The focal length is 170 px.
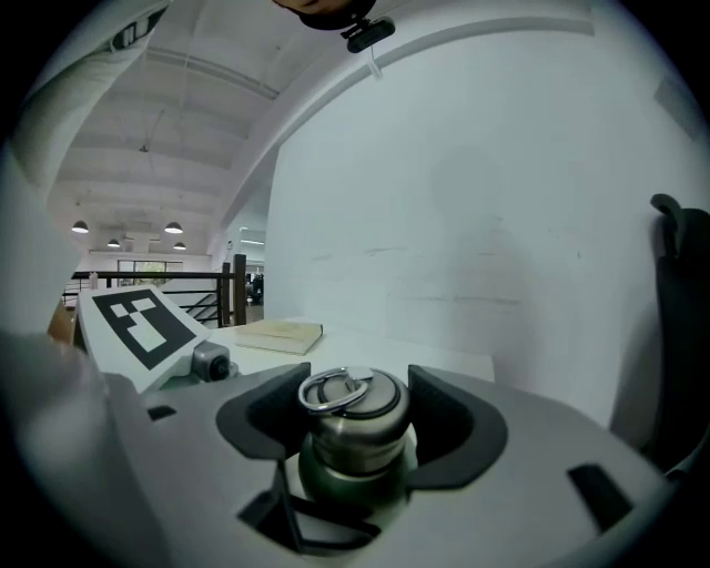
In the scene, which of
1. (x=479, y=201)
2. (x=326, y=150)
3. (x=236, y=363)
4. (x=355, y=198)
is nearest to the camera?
(x=236, y=363)

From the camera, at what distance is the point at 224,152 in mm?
2546

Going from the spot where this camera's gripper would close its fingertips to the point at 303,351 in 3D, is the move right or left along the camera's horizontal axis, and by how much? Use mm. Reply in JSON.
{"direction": "left", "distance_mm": 134}

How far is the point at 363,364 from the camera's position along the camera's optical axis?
36.1 centimetres

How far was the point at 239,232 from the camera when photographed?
12.884 ft

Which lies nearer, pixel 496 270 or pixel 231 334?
pixel 496 270

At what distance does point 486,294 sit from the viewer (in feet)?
1.19

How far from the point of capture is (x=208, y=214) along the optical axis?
363.4 cm

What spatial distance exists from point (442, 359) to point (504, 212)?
1.337 feet

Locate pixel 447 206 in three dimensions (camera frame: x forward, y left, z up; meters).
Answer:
(0.421, -0.254, 0.225)

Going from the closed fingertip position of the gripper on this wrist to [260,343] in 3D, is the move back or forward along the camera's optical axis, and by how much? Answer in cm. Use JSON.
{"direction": "forward", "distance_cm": 30.1}

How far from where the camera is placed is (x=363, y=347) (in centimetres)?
45.4

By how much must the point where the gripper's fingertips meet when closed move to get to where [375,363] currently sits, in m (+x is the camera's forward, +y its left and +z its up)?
(0.259, -0.046, -0.128)

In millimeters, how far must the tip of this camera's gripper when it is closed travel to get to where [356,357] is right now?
315

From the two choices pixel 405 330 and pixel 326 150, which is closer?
pixel 405 330

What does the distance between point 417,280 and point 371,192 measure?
37.5cm

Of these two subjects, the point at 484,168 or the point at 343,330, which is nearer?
the point at 484,168

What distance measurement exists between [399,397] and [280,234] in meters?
1.19

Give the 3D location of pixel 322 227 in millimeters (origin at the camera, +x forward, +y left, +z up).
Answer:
(760, 172, 272)

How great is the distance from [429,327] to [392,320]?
12.3 cm

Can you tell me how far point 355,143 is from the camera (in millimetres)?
637

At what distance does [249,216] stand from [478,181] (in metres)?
5.17

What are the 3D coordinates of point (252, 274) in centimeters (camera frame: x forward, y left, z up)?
(452.2, 318.1, 32.2)

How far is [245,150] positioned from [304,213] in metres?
2.77

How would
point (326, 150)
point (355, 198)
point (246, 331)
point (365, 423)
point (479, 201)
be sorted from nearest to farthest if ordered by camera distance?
point (365, 423) → point (479, 201) → point (246, 331) → point (355, 198) → point (326, 150)

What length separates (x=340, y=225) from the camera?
26.98 inches

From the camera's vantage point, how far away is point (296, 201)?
92.3 cm
